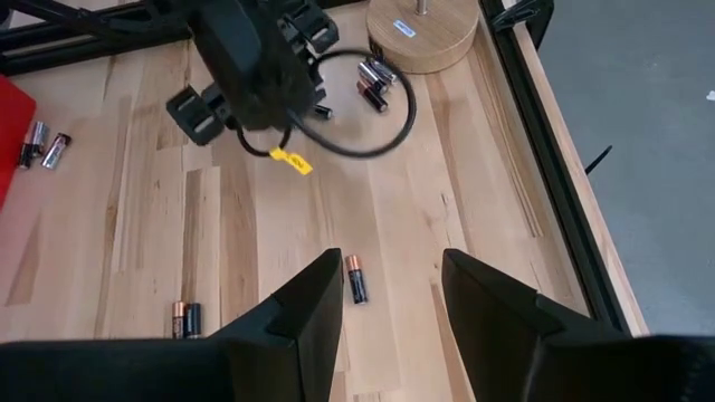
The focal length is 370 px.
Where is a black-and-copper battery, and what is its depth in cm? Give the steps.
Pixel: (355, 275)
Opposite edges: (351, 255), (362, 303)
Size in pixels = √((362 - 351)² + (303 - 255)²) = 49 px
Actual size ≈ 5.0 cm
Depth = focal length · actual size / size in pixels = 370 · 5.0 / 49 = 37.8 cm
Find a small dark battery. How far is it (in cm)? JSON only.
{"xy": [194, 327], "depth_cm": 37.2}
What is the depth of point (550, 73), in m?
1.421
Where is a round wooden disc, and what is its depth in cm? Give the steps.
Pixel: (422, 42)
Opposite edges: (370, 36), (473, 36)
Size in pixels = 473 - 370 = 103 px
Actual size ≈ 12.3 cm
Depth = focal length · actual size / size in pixels = 370 · 12.3 / 103 = 44.2 cm
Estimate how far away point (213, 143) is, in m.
0.458
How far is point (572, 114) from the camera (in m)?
1.347
